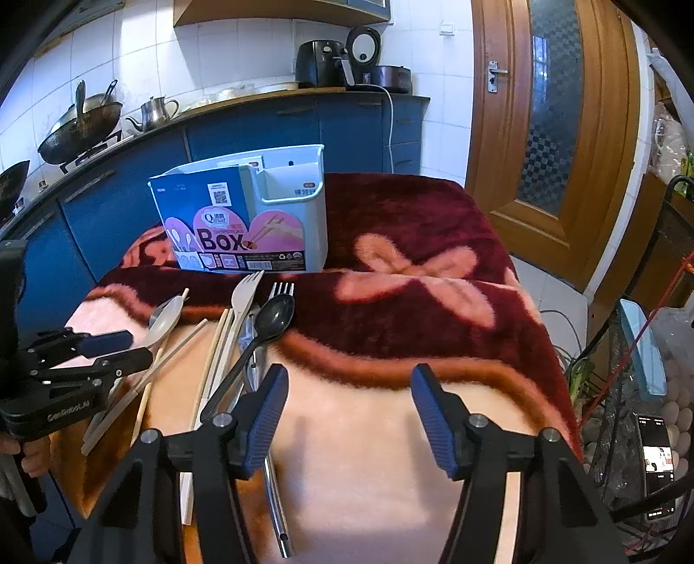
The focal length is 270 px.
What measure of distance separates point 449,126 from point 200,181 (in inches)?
56.29

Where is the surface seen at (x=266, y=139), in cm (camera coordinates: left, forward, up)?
(25.1, 68.0, 49.8)

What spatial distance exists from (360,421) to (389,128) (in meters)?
1.268

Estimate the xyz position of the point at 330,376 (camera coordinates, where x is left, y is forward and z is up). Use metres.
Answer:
(0.012, 0.171, -0.050)

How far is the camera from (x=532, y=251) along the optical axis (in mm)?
1170

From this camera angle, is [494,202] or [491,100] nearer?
[491,100]

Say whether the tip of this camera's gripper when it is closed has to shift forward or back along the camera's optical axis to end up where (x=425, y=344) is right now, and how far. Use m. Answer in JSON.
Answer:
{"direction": "forward", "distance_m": 0.057}

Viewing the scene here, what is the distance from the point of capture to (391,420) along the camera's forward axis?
0.480ft

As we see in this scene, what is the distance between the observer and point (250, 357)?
0.177 meters

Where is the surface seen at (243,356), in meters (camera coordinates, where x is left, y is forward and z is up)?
(0.073, 0.174, -0.039)

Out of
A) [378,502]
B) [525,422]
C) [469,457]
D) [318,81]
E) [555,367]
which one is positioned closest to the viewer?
[469,457]

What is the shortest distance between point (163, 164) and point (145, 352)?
60.0 centimetres

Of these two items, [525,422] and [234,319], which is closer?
[525,422]

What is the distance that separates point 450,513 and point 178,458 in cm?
13.0

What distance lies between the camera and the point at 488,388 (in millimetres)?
154

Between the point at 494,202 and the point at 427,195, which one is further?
the point at 494,202

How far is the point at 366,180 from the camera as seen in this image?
1.505 ft

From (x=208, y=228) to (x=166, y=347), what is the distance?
0.118 m

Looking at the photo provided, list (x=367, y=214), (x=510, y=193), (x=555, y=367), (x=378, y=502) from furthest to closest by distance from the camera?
(x=510, y=193)
(x=367, y=214)
(x=555, y=367)
(x=378, y=502)

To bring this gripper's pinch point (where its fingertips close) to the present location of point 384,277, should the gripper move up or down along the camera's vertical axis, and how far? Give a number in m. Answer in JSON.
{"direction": "up", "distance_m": 0.059}

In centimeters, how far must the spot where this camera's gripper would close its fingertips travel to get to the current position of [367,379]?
4.4

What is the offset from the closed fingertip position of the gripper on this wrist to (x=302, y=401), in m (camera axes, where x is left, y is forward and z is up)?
(0.029, 0.029, -0.027)

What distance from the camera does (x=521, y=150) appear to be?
3.065ft

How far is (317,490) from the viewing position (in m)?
0.115

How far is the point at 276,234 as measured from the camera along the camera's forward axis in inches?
9.11

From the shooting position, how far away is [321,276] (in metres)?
0.253

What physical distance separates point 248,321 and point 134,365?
4.11 inches
